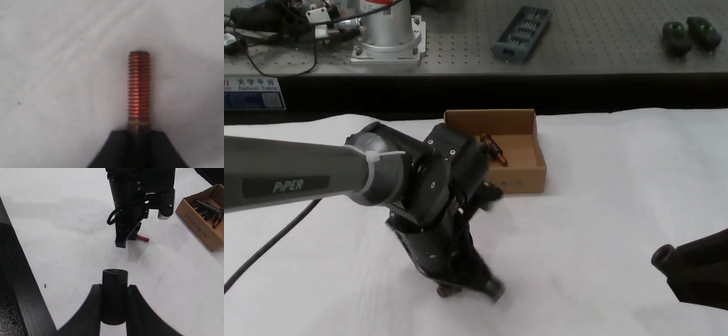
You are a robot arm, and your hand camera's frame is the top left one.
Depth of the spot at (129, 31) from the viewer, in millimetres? 112mm
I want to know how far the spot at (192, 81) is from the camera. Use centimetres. 11.3cm
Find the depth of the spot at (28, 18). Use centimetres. 11.3cm
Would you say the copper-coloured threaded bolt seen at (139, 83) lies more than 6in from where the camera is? no
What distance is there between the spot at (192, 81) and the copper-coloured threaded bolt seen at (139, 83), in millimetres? 23mm
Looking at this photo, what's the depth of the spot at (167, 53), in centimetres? 11.2cm
